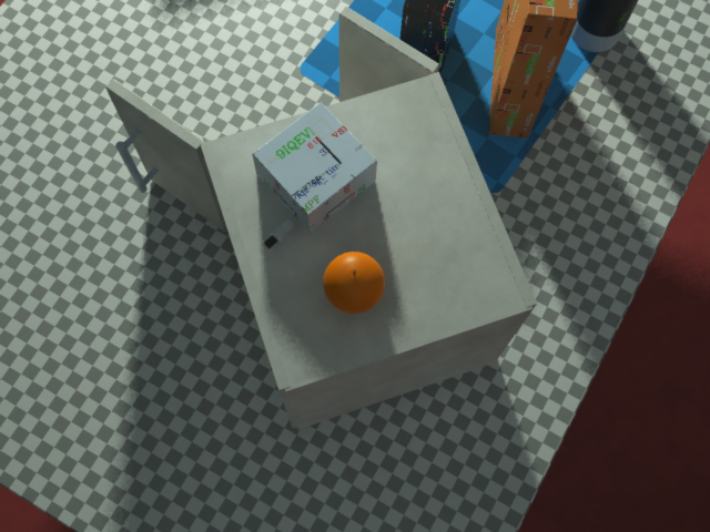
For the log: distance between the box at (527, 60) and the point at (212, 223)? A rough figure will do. 47 centimetres
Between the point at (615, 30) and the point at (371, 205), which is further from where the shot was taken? the point at (615, 30)
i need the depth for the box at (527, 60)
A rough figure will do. 111 centimetres
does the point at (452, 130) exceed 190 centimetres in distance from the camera no
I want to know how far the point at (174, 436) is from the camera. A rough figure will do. 115 centimetres
